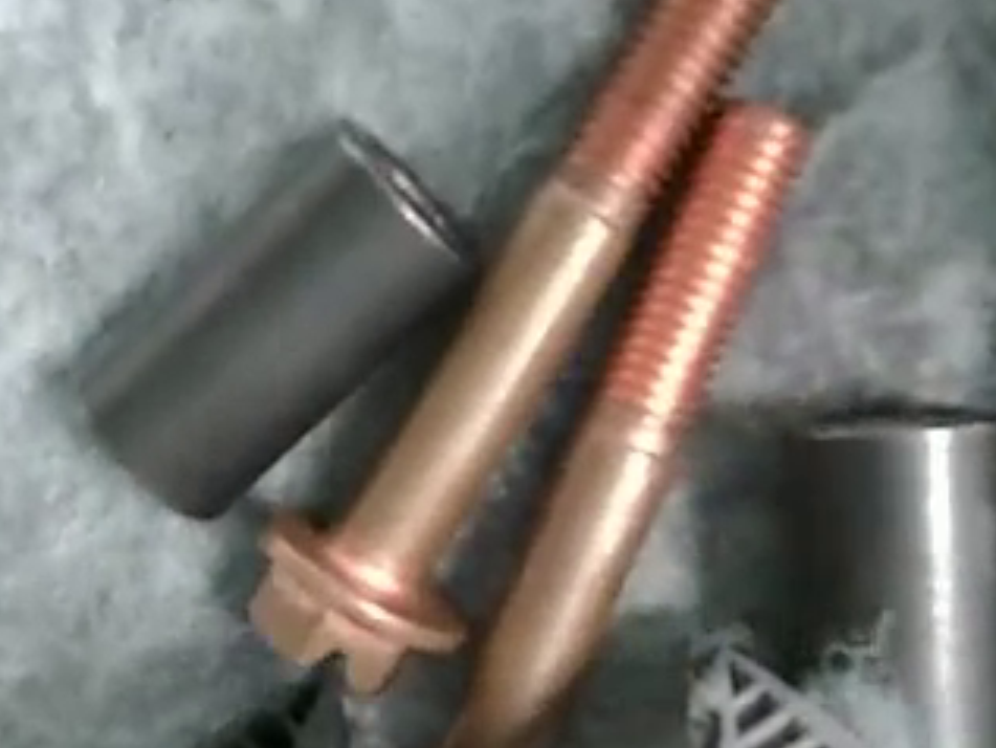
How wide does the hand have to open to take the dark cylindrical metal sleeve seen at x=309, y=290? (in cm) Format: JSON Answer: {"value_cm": 1.7}
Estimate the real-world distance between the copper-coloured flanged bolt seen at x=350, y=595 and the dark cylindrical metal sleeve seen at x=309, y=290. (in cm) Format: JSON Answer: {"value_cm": 2.5}
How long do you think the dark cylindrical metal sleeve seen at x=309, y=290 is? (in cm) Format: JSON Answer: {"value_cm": 3.5}
